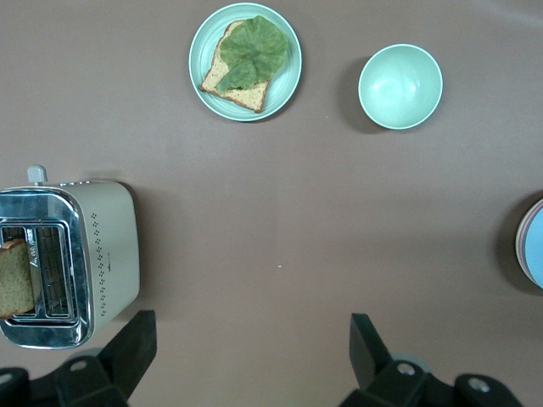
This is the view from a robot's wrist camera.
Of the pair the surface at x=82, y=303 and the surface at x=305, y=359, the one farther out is the surface at x=305, y=359.
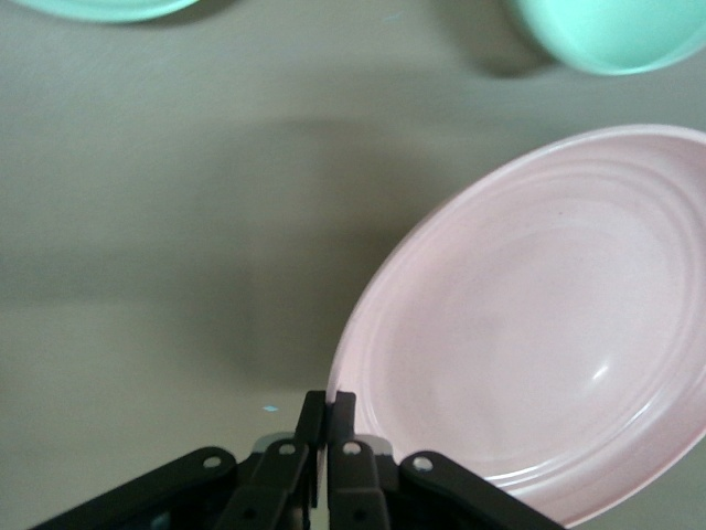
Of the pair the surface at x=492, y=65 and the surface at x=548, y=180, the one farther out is the surface at x=492, y=65.
